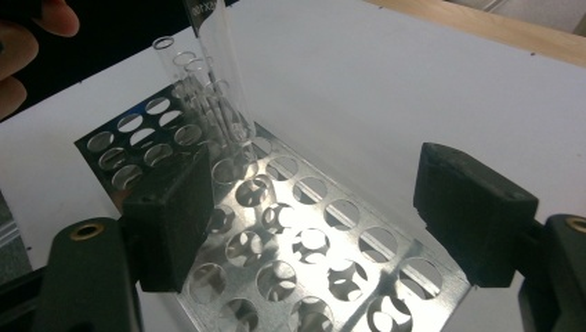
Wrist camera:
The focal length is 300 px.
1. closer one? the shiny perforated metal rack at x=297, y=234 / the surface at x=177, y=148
shiny perforated metal rack at x=297, y=234
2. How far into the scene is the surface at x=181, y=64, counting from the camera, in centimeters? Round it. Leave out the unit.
19
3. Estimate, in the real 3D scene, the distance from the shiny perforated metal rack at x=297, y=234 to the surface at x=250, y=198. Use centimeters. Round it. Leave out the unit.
3
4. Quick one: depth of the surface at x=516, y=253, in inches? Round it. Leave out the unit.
3
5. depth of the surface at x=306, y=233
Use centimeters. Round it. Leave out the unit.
15
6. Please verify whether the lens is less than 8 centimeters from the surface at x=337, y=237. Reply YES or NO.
NO.
